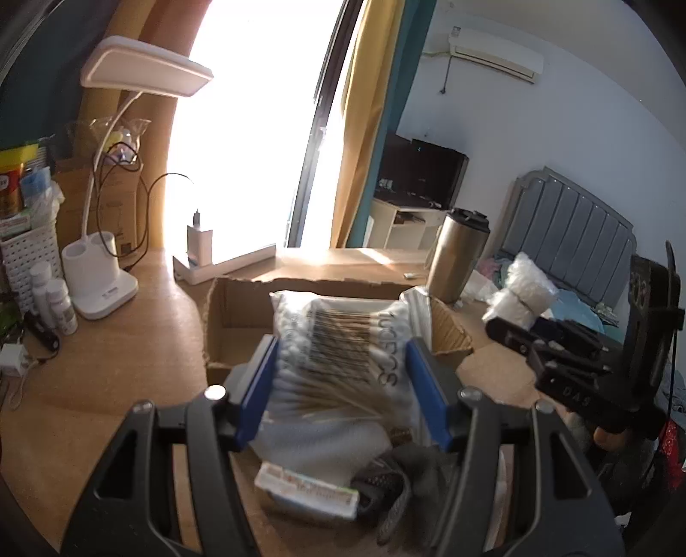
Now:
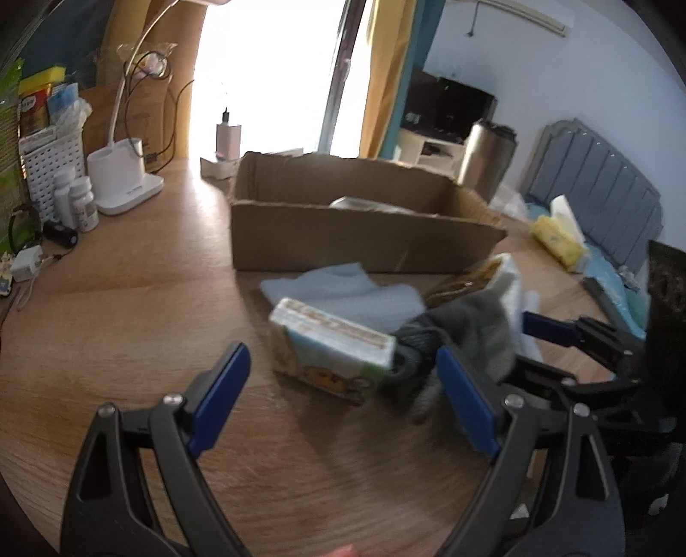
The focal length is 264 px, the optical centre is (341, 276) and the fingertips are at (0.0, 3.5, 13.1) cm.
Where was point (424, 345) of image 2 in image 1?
[388, 483]
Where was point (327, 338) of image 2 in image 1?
[304, 498]
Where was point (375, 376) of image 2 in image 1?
[344, 521]
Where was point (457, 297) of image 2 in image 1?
[419, 435]
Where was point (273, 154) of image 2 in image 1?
[243, 281]
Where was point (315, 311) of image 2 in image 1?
[292, 475]
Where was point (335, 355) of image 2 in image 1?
[311, 510]
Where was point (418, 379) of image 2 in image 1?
[383, 509]
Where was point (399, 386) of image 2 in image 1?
[366, 516]
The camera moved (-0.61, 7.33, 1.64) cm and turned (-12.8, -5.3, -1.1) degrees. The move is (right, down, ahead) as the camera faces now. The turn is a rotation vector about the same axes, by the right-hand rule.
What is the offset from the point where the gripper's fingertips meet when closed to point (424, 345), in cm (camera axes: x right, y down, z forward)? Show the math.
In image 1: (388, 483)
Lens distortion: too large to triangulate
Depth ≈ 15.3 cm
Right of the camera ≈ 5.1 cm
Down from the camera ≈ 4.2 cm
Offset = (right, down, depth) - fingertips = (5.1, 4.2, 15.3) - (0.0, 3.5, 13.1) = (5.1, 0.7, 2.2) cm
Would the fingertips close on that exact spot? no
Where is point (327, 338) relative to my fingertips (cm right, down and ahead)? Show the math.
In image 1: (304, 498)
Lens distortion: too large to triangulate
Depth ≈ 12.5 cm
Right of the camera = (x - centre x) · depth / focal length = (327 - 341) · 12.5 / 264 = -0.7 cm
Down from the camera = (y - centre y) · depth / focal length = (338 - 276) · 12.5 / 264 = 2.9 cm
Offset = (right, down, depth) - fingertips = (-0.7, 2.9, 12.5) - (0.0, 3.5, 13.1) = (-0.7, -0.6, -0.6) cm
Would the fingertips close on that exact spot? yes
